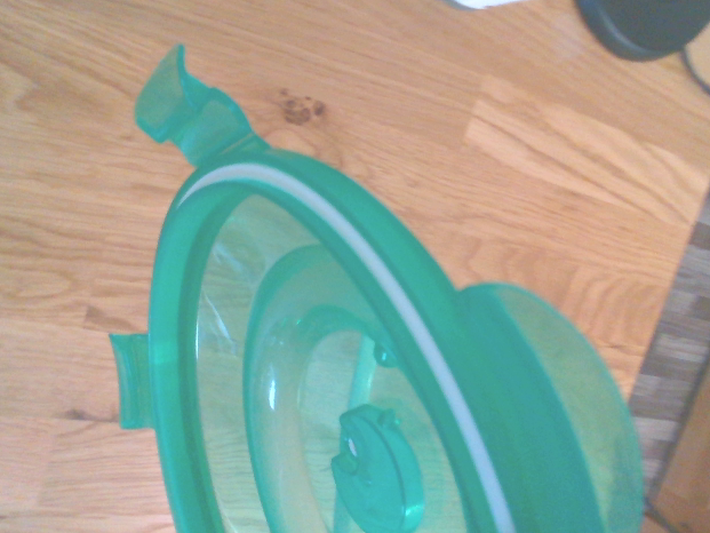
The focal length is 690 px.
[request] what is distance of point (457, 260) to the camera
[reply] 47.4 centimeters, roughly.
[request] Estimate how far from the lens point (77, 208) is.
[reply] 36.7 centimeters from the camera.
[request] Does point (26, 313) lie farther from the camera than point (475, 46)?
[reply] no
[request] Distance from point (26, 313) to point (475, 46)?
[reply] That's roughly 30.4 centimeters.
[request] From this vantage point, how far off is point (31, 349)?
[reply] I'd estimate 37.4 centimeters.
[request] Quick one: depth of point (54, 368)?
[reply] It's 38.1 centimeters away.
